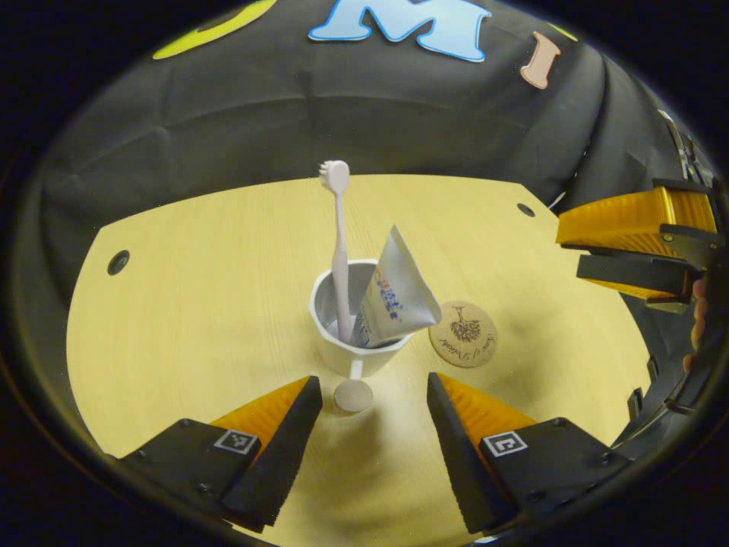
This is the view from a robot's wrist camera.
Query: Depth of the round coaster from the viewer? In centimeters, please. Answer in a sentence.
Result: It's about 22.8 centimetres away.
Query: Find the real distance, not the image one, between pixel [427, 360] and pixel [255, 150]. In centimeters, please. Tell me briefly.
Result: Straight line: 53.9 centimetres.
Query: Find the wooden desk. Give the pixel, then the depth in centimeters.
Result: [204, 320], 20.7 centimetres
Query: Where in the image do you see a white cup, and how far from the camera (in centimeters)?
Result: [347, 352], 13.4 centimetres
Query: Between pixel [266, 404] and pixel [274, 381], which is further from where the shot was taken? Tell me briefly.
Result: Probably pixel [274, 381].
